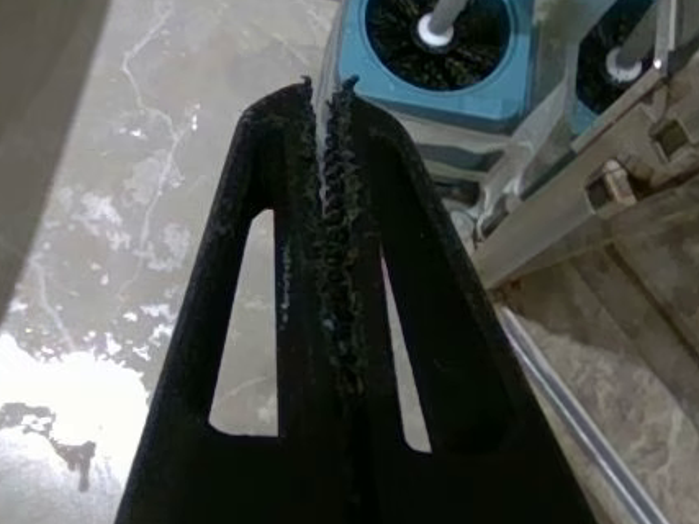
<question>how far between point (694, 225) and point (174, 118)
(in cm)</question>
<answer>distance from point (694, 225) to point (174, 118) is roughly 35.3 centimetres</answer>
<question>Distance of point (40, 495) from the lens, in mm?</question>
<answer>From where the picture was taken, point (40, 495) is about 641 millimetres away.</answer>
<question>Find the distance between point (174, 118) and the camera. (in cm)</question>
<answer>Measured from the camera, point (174, 118) is 70.8 centimetres away.</answer>
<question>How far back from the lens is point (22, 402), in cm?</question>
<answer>The z-distance from the camera to point (22, 402) is 65.1 centimetres.</answer>
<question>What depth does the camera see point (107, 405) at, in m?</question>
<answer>Point (107, 405) has a depth from the camera of 0.660 metres.</answer>
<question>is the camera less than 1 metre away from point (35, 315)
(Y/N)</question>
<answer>Y.</answer>
